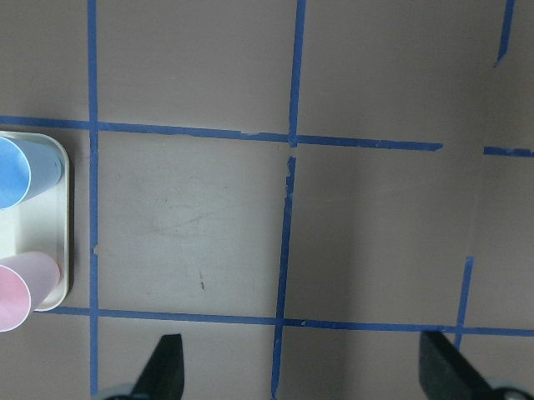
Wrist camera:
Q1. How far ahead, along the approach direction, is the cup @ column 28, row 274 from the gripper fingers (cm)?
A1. About 25.3 cm, forward only.

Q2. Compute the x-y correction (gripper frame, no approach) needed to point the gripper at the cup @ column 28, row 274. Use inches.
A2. It's 10.9 in to the left and 2.0 in down.

